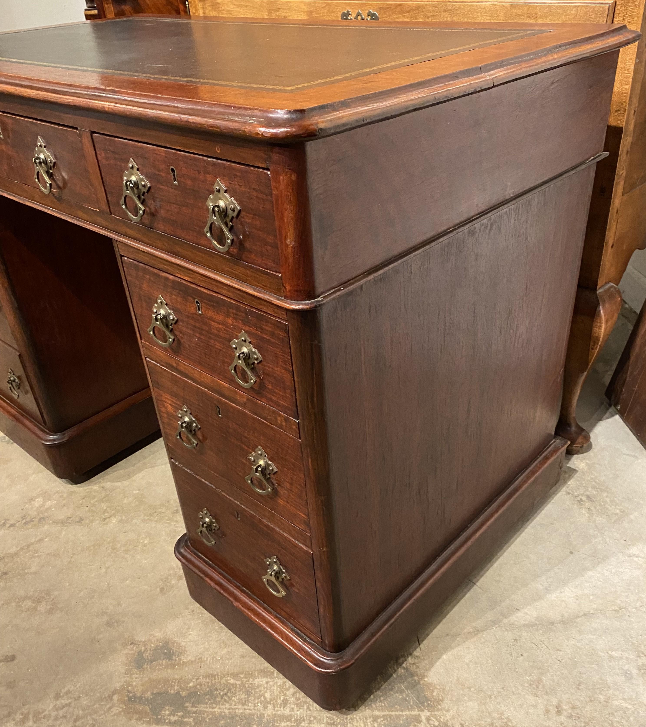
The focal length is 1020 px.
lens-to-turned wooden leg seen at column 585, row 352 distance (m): 1.80
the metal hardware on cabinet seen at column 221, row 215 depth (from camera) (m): 1.16
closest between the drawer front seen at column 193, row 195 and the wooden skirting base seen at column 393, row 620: drawer front
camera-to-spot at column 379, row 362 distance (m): 1.29
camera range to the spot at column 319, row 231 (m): 1.11
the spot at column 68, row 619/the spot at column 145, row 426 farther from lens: spot at column 145, row 426
